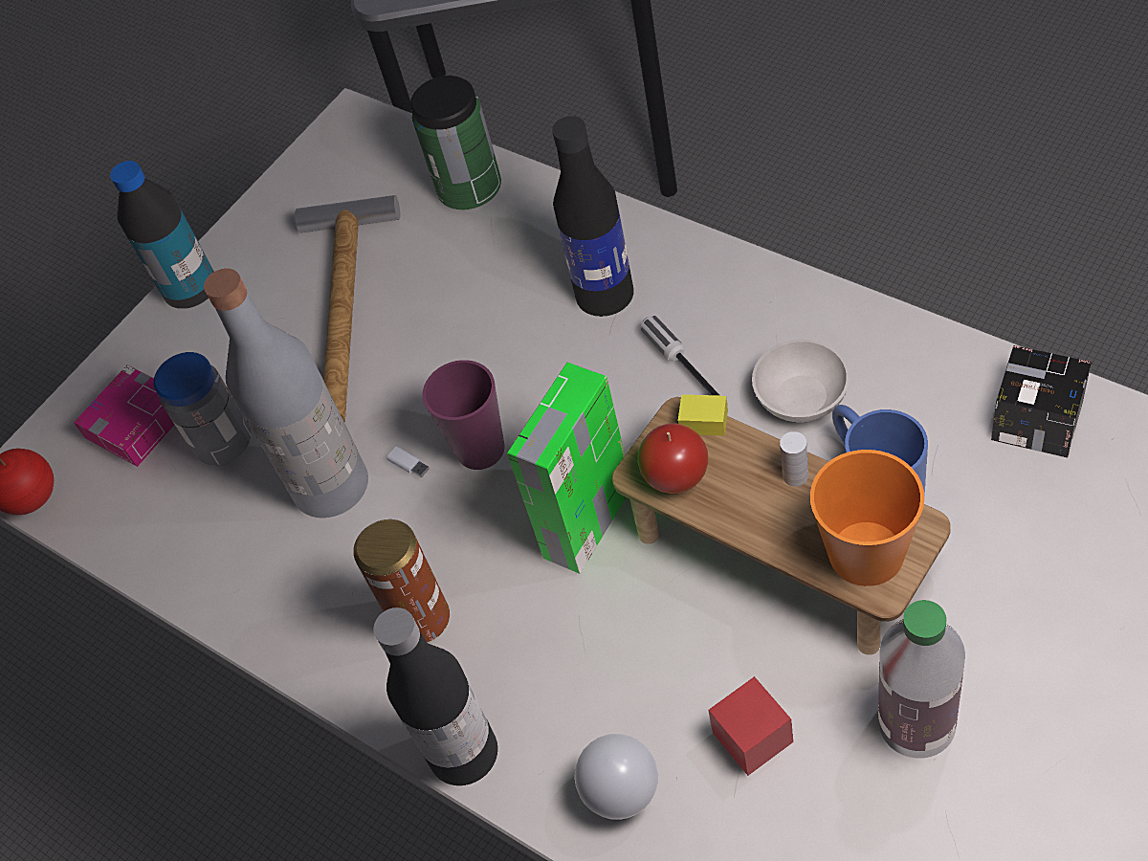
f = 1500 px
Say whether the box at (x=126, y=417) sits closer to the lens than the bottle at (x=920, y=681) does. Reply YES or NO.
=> NO
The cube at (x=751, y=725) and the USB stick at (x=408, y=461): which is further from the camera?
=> The USB stick, by depth.
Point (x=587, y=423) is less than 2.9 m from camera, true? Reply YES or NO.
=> YES
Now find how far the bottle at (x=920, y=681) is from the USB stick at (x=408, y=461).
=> My estimate is 0.55 m.
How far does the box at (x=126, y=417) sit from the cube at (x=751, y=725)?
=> ~0.70 m
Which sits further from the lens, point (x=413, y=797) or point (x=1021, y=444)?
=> It would be point (x=413, y=797).
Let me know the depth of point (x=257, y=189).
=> Approximately 1.69 m.
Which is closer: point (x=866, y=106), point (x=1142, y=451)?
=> Point (x=1142, y=451) is nearer.
